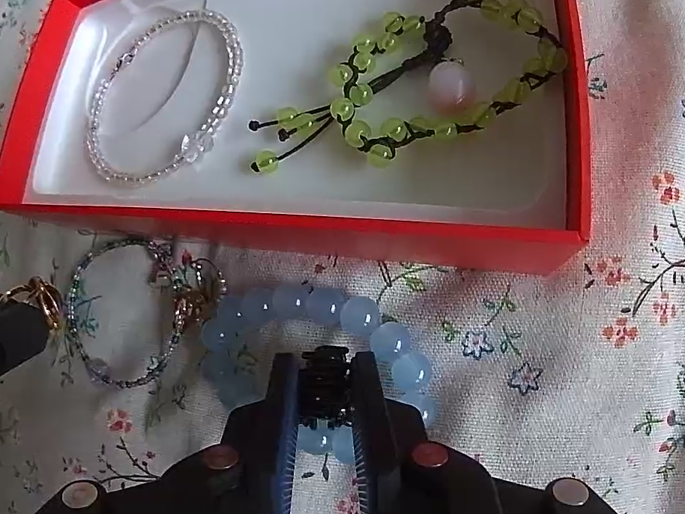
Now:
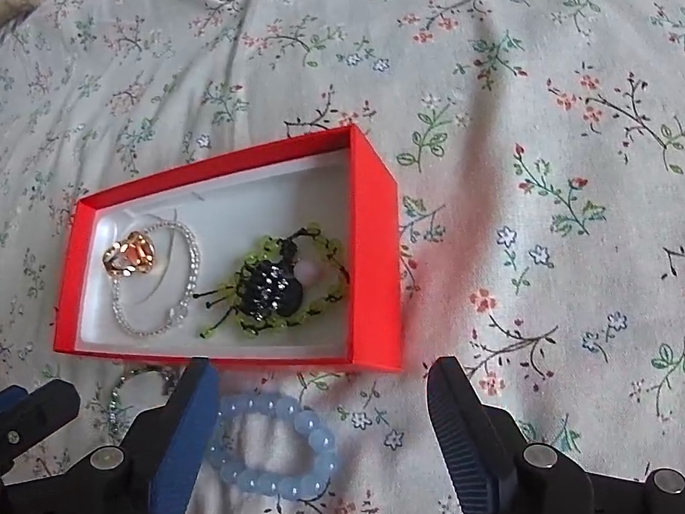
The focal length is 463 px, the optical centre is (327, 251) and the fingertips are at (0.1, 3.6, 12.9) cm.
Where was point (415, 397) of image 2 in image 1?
[569, 315]
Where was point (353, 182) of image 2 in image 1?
out of view
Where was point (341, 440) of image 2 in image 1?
[441, 374]
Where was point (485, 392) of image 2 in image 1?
[656, 318]
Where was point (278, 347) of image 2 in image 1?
[403, 205]
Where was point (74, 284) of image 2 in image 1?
[32, 111]
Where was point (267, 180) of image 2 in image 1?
out of view
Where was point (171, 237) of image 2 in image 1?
[193, 34]
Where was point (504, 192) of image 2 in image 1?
out of view
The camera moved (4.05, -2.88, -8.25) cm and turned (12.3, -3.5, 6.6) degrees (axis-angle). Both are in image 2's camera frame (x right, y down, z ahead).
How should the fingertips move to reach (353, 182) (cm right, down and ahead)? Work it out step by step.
Match in image 1: out of view, so can't triangulate
Estimated depth ~ 16.9 cm
Right of the camera = (x - centre x) * depth / focal length = (353 - 327) * 16.9 / 463 = 0.9 cm
Down from the camera = (y - centre y) * depth / focal length = (182 - 251) * 16.9 / 463 = -2.5 cm
Offset = (right, down, depth) - fingertips = (0.9, -2.5, 16.9) - (0.1, 3.6, 12.9) = (0.8, -6.1, 4.0) cm
Would the fingertips close on that exact spot? no
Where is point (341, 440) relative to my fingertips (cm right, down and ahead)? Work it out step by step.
Match in image 1: (441, 374)
Lens distortion: small
Without the rotation = (441, 374) rotated by (-12.3, 3.5, -6.6) degrees = (504, 474)
Parallax in x = 504 - 341 = 163 px
Pixels from centre = 504 - 327 = 177 px
Depth = (focal length * move right - pixels from centre * move ahead) / parallax = (463 * 4.05 - 177 * (-8.25)) / 163 = (1875.15 - (-1460.25)) / 163 = 3335.4 / 163 = 20.5 cm
Right of the camera ~ 0.7 cm
Down from the camera ~ 8.9 cm
Offset = (right, down, depth) - fingertips = (0.7, 8.9, 20.5) - (0.1, 3.6, 12.9) = (0.6, 5.3, 7.6) cm
Would the fingertips close on that exact spot? no
